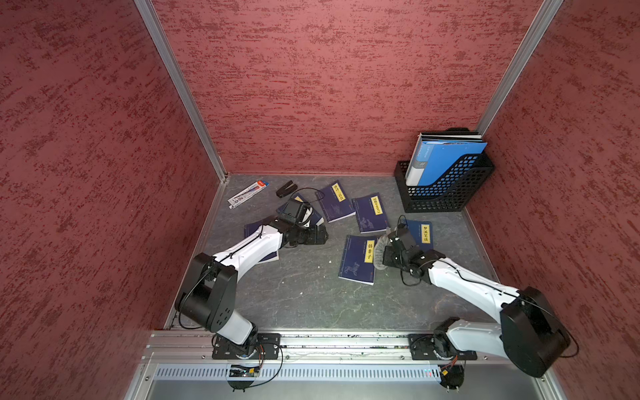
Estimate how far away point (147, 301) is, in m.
0.76
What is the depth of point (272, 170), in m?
1.25
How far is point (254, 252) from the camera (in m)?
0.54
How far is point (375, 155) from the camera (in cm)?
116.0
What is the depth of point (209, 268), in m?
0.49
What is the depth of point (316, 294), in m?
0.86
